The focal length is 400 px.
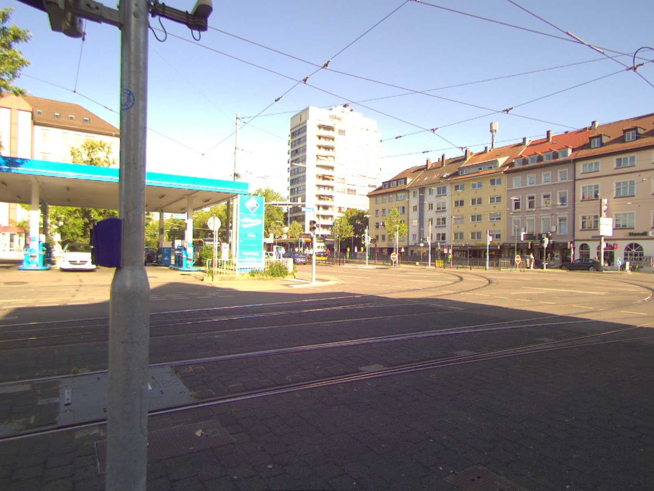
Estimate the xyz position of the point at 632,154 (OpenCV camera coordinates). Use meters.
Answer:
(37.12, -10.65, 51.15)

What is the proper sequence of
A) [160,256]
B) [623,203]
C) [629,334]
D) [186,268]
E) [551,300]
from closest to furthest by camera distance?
[629,334]
[551,300]
[186,268]
[160,256]
[623,203]

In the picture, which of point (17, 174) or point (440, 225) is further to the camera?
point (440, 225)

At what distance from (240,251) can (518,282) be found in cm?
1287

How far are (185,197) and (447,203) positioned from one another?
191 ft

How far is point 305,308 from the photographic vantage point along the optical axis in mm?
9240

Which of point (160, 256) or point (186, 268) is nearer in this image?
point (186, 268)

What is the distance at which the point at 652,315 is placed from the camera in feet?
30.7

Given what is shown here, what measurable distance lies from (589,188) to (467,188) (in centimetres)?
1894

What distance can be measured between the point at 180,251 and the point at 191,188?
13.6 feet

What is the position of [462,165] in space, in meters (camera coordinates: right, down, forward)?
(23.68, -13.47, 72.36)

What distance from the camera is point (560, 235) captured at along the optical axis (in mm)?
58036

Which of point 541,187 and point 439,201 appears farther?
point 439,201

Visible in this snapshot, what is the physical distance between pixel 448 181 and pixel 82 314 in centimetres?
7269

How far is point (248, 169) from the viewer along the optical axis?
99.8ft

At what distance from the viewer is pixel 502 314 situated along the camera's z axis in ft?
29.5

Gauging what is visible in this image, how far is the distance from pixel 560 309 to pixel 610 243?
51.8 metres

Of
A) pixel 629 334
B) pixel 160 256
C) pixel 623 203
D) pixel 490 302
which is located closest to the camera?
pixel 629 334

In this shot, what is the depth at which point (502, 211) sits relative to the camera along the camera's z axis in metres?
65.3

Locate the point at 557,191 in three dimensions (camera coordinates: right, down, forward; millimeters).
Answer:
(32382, -7263, 58574)

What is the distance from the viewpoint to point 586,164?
55931 millimetres

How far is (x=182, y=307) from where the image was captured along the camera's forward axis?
898cm

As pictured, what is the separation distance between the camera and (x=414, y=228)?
266 feet
